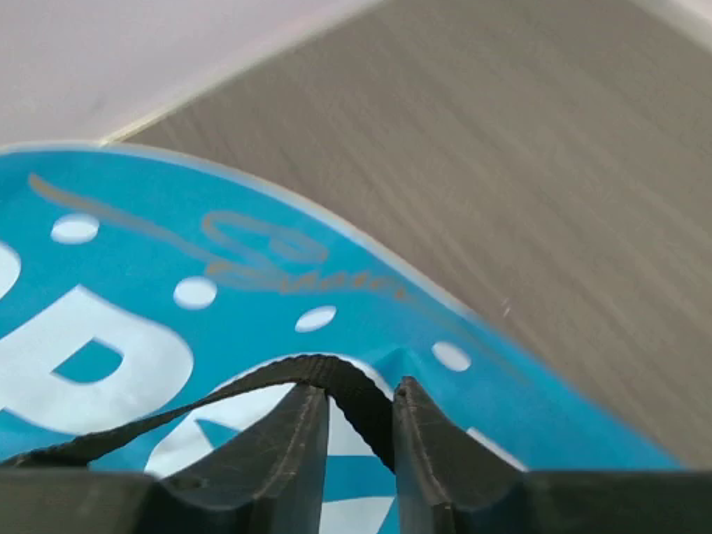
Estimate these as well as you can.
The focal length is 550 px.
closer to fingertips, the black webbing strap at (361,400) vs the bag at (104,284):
the black webbing strap
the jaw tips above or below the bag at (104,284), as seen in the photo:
below
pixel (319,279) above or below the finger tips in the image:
above
